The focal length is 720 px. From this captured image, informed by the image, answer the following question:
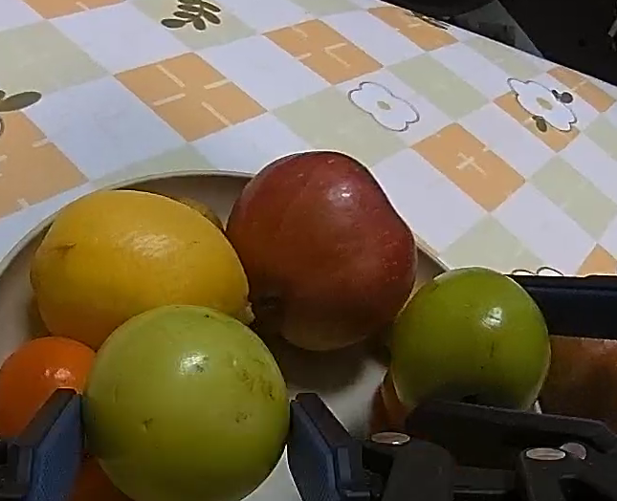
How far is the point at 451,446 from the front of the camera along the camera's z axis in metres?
0.173

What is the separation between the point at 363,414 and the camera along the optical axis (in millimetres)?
241

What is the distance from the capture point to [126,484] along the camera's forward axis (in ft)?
0.442

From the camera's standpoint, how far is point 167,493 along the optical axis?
13.3 cm

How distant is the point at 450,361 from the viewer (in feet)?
0.591

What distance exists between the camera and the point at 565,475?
94 millimetres

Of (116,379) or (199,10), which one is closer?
(116,379)

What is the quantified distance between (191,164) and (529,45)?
4.508ft

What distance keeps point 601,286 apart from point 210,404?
0.122 meters

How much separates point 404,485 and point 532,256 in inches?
10.83

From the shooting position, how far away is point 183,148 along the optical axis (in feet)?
1.002

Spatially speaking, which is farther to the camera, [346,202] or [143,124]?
[143,124]

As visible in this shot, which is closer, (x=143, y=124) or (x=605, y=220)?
(x=143, y=124)

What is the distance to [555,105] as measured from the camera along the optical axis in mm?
482

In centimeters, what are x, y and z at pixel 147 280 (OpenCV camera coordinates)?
(-4.2, 0.8, 18.6)

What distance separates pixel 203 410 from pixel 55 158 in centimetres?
17.7

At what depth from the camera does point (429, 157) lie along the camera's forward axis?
372 millimetres

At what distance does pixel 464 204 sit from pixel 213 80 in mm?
140

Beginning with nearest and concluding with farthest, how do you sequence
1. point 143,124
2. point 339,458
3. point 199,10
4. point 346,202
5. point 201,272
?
point 339,458, point 201,272, point 346,202, point 143,124, point 199,10

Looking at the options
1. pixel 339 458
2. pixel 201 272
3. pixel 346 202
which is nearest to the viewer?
pixel 339 458

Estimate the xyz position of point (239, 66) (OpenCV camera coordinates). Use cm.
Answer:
(-3.5, -9.6, 36.5)

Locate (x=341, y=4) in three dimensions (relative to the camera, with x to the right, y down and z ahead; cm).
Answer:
(2.6, -16.6, 46.5)

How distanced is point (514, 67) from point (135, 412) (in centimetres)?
44.5
